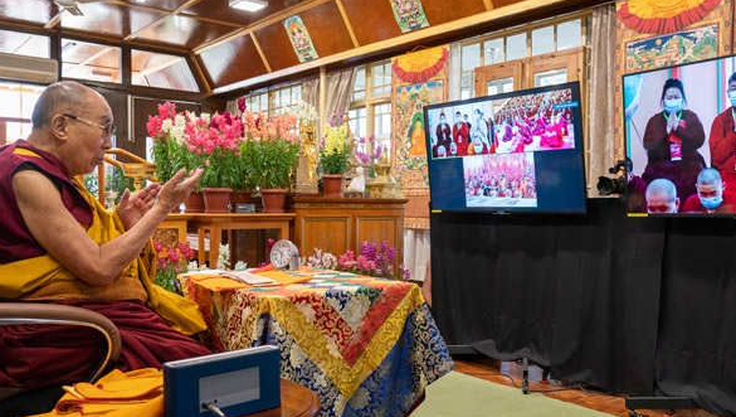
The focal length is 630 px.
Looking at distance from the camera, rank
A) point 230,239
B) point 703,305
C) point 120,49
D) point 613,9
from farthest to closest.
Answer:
point 120,49 > point 613,9 > point 230,239 > point 703,305

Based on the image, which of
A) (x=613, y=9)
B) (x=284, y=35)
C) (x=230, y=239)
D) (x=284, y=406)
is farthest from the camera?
(x=284, y=35)

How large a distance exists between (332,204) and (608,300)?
163 cm

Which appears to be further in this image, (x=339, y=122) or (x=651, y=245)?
(x=339, y=122)

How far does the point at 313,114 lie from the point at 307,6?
11.6 ft

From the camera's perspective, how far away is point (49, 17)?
7.95 meters

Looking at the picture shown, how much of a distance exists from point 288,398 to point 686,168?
2.41 meters

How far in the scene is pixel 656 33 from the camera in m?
4.25

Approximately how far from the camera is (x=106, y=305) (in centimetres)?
165

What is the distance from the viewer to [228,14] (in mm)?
7587

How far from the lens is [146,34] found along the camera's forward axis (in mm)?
8597

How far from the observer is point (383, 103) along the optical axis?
6881 millimetres

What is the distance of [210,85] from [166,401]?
8.93 metres

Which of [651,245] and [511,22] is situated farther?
[511,22]

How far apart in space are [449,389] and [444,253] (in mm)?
1128

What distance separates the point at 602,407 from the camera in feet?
10.3

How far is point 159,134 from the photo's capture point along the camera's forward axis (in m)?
3.58

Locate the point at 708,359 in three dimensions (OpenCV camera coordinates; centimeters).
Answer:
(163, 72, 292)

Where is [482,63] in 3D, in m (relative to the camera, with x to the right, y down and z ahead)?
(1.06, -1.34, 5.75)

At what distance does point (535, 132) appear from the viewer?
3.63m

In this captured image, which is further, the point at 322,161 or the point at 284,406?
the point at 322,161

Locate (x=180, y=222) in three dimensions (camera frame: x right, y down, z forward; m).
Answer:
(-0.97, 0.07, 3.31)

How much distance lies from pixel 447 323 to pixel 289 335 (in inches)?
106
